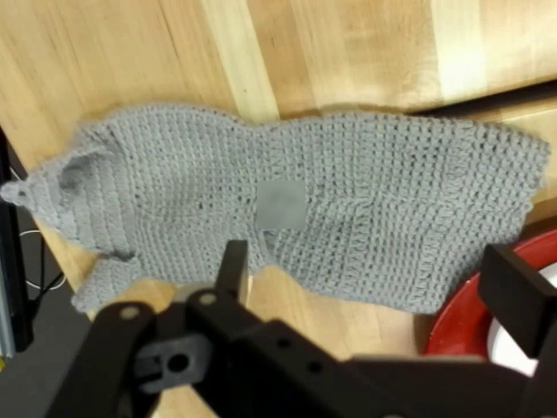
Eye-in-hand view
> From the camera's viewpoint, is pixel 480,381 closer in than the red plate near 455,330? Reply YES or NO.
YES
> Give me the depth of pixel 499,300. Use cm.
14.7 centimeters
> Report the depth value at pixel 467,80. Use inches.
10.4 inches
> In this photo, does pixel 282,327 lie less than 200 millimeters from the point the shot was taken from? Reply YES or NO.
YES
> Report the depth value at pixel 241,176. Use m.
0.305 meters
